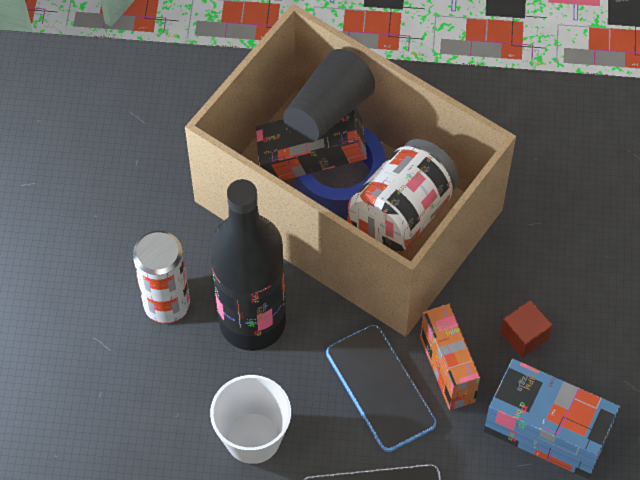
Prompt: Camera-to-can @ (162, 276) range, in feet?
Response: 6.3 feet

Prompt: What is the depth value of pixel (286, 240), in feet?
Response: 6.7 feet

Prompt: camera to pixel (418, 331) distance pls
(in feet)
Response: 6.7 feet

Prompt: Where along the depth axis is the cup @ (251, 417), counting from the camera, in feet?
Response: 6.5 feet

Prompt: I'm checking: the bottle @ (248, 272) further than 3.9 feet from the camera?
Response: yes

